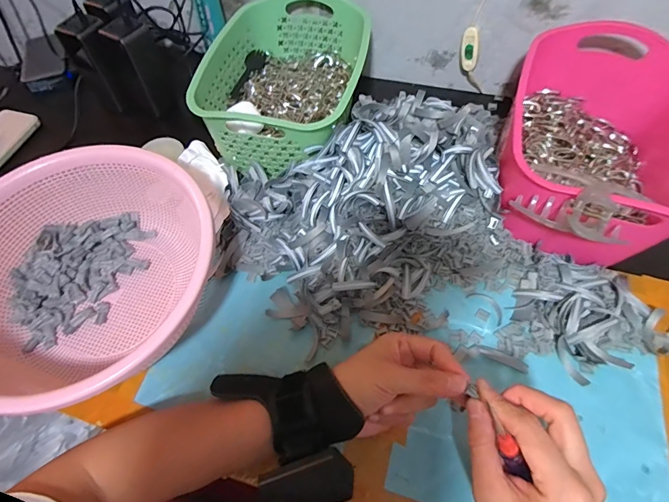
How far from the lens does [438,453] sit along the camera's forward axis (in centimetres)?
36.4

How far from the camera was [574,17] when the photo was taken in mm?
526

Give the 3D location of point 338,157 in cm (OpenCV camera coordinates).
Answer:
(0.3, -11.2, 47.0)

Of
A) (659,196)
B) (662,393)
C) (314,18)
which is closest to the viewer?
(662,393)

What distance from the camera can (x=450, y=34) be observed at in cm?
58.1

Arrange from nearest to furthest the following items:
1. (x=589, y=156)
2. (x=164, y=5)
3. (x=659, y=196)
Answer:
(x=659, y=196)
(x=589, y=156)
(x=164, y=5)

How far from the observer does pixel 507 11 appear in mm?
536

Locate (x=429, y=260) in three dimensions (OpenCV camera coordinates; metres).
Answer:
(0.109, 0.011, 0.465)

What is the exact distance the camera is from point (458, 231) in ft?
1.528

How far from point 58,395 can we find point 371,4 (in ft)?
1.979

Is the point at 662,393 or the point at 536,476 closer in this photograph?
the point at 536,476

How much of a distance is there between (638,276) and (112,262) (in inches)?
24.38

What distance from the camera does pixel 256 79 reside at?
0.568 meters

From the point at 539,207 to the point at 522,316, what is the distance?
123 mm

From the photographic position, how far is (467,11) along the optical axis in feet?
1.795

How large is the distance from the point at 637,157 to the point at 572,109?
0.332ft

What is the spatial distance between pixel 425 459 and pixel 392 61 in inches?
22.25

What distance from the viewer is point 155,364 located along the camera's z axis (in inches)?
15.64

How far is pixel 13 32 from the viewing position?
0.726 metres

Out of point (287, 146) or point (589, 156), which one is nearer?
point (287, 146)

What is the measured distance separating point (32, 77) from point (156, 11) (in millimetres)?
233

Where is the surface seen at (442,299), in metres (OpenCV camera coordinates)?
(0.121, 0.055, 0.454)

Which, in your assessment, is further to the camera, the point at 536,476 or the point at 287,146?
the point at 287,146
